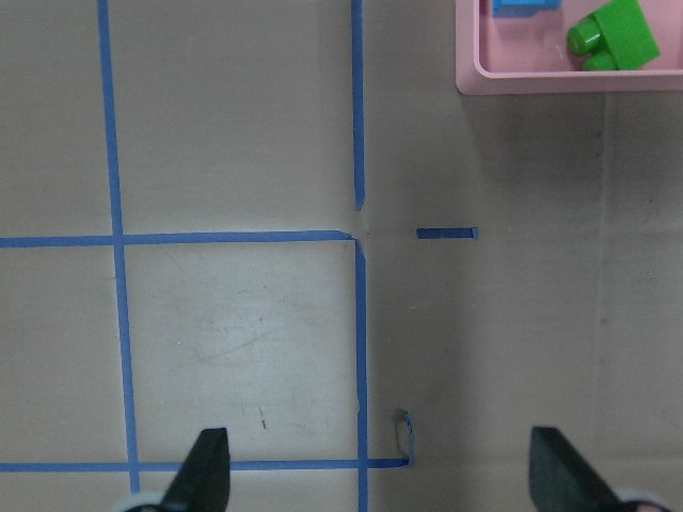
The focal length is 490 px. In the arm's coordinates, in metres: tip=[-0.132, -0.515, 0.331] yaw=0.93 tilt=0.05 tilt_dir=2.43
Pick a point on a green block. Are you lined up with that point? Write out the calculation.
Green block: pixel (610, 35)
Going straight down, the gripper lands at: (358, 294)
Gap right in the picture ≈ 0.227 m
Gap up in the picture ≈ 0.233 m
Picture right, in the arm's axes = (cos(yaw), sin(yaw)) = (cos(0.93), sin(0.93)) = (0.598, 0.802)
Picture up, in the arm's axes = (-sin(yaw), cos(yaw)) = (-0.802, 0.598)
Move = gap right · picture right + gap up · picture up = 0.227 · (0.598, 0.802) + 0.233 · (-0.802, 0.598) = (-0.051, 0.321) m
Goal = tip + move = (-0.132, -0.515) + (-0.051, 0.321) = (-0.183, -0.194) m
Length of the move = √((-0.051)² + 0.321²) = 0.325 m
Lined up (within 0.02 m)? 0.325 ≥ 0.02, so no
